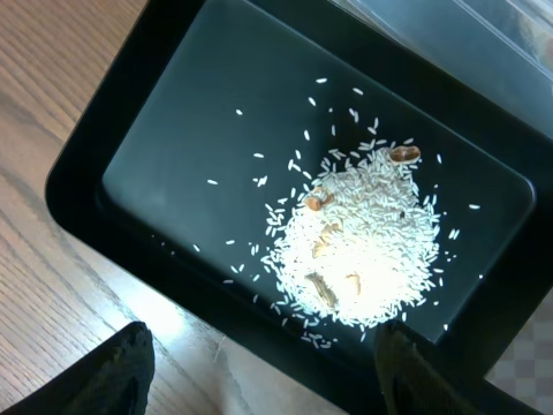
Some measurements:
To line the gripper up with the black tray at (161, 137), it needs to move 7 cm left.
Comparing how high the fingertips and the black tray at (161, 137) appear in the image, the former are lower.
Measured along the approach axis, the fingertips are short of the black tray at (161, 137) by 17 cm.
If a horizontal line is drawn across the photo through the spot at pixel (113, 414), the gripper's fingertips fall above it.
